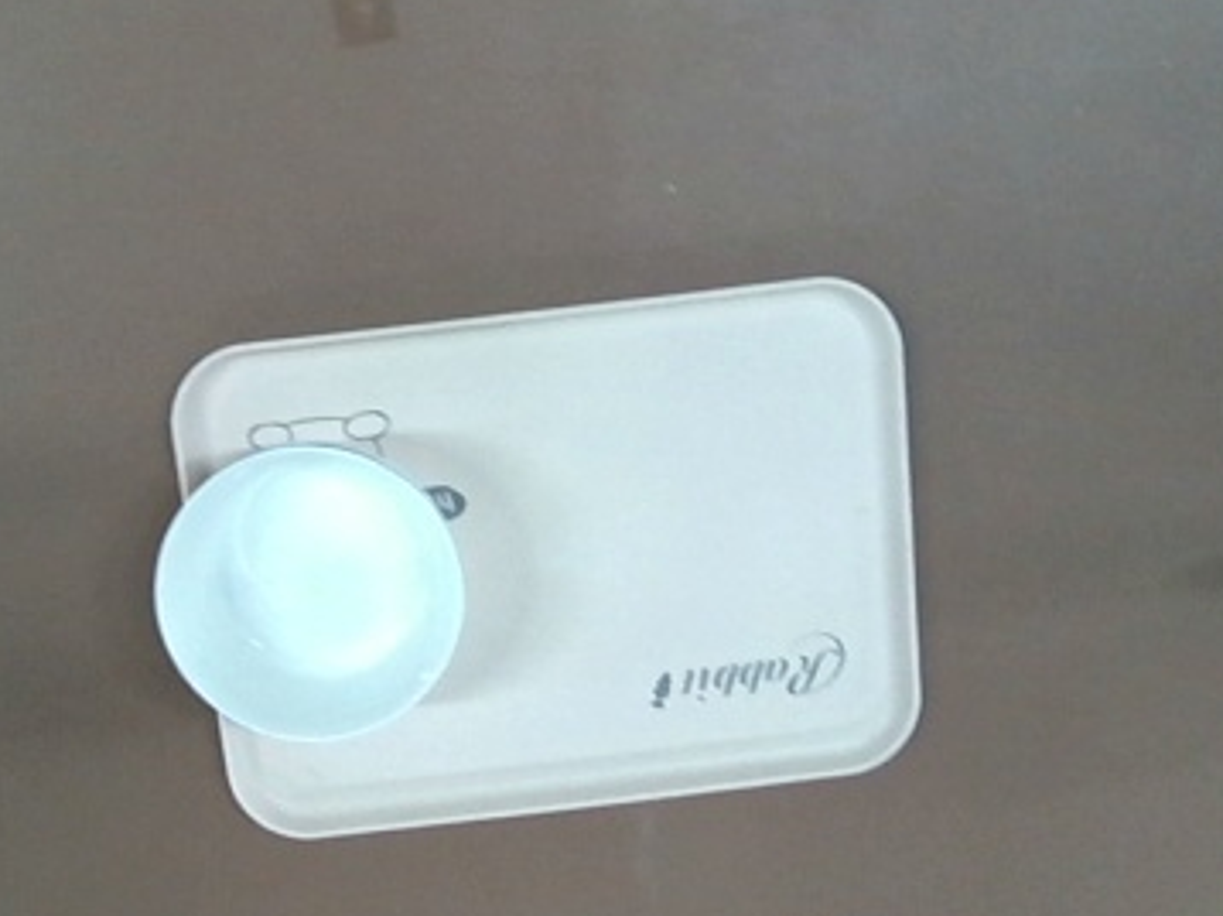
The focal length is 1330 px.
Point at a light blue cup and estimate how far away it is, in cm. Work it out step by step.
Position in the image: (309, 586)
Opposite edges: (155, 593), (462, 593)
Span in the image = 462 - 155 = 307 px
Physical span ≈ 12.3 cm
Depth = focal length · physical span / span in the image = 1330 · 12.3 / 307 = 53.3 cm
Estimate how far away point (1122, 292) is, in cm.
55.9
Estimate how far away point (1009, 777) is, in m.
0.60
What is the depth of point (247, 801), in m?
0.59
